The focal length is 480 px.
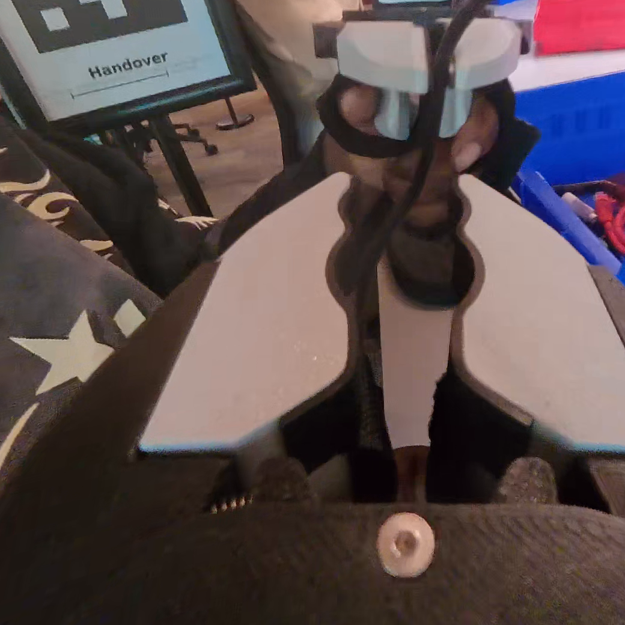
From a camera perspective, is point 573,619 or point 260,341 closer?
point 573,619

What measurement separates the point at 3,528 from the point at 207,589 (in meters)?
0.027

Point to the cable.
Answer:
[372,249]

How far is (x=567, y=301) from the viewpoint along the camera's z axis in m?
0.080

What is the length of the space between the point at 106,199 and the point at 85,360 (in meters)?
0.135

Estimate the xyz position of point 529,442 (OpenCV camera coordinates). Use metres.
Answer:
(0.030, 0.017, 0.066)

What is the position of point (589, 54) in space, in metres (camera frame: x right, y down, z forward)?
(0.496, -0.460, 0.723)

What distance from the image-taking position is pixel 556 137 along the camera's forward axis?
391 millimetres

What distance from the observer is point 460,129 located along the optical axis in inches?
6.75

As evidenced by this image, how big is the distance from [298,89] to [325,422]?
3.533ft

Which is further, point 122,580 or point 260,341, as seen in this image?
point 260,341

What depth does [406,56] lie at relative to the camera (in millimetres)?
117

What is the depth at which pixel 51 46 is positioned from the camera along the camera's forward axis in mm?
515

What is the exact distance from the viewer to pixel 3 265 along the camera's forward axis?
0.966ft

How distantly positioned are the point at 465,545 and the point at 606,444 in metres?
0.025

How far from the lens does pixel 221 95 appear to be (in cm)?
57.2

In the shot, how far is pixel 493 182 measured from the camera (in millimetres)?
210
